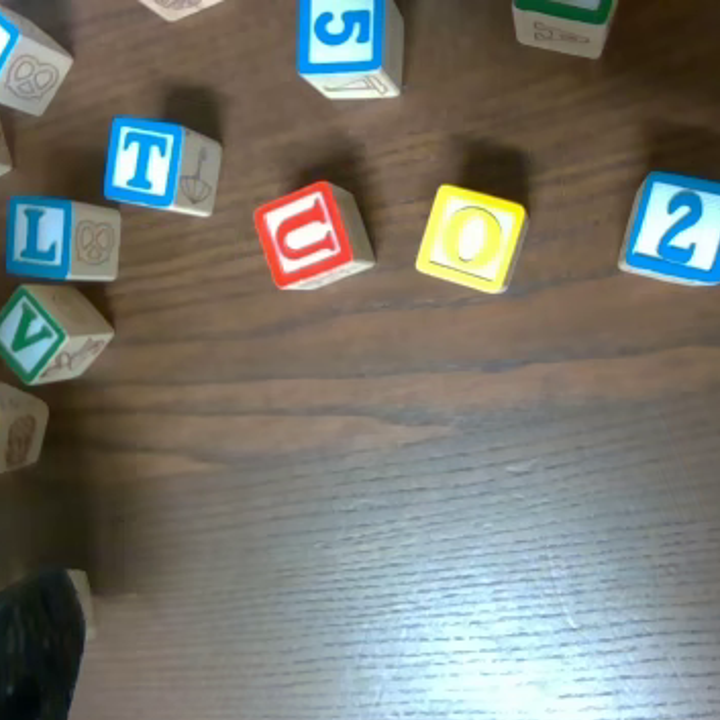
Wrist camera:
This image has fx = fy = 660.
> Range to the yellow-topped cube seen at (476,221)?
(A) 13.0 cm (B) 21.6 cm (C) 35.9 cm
B
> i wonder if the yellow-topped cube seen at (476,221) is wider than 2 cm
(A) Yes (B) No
A
